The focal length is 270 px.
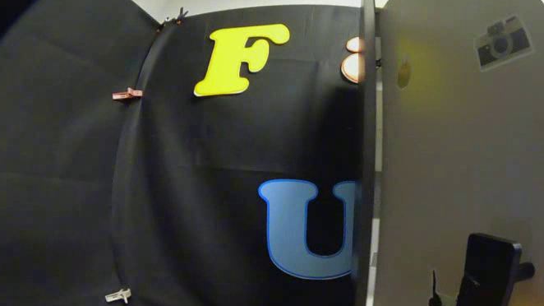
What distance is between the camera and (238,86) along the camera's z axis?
0.759m

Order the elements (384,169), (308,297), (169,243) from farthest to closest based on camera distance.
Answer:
(169,243), (308,297), (384,169)

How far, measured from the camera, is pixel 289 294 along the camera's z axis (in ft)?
1.987

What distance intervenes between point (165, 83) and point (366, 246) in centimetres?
82.3

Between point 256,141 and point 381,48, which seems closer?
point 381,48

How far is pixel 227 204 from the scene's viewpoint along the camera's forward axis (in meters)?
0.690

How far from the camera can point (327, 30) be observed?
2.458 feet

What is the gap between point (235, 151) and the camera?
0.714m

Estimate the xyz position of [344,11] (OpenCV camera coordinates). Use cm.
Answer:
(20.2, -55.8, 75.3)

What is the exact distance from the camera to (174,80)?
0.814m

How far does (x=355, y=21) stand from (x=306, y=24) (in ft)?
0.509

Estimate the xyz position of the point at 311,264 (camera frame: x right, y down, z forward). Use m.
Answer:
(0.091, 0.321, 0.609)

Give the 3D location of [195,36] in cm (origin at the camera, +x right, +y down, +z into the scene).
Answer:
(-30.1, -48.9, 85.4)

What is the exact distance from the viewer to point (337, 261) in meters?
0.594

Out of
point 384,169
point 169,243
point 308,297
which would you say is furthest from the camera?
point 169,243

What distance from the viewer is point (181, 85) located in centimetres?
80.4

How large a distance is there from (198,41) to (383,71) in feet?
2.436

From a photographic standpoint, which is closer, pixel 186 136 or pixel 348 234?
pixel 348 234

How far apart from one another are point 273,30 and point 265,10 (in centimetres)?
12.7

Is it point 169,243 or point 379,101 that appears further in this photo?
point 169,243

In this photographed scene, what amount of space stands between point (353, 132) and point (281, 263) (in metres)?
0.435

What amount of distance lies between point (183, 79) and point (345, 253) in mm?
774

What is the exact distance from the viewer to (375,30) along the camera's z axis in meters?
0.349
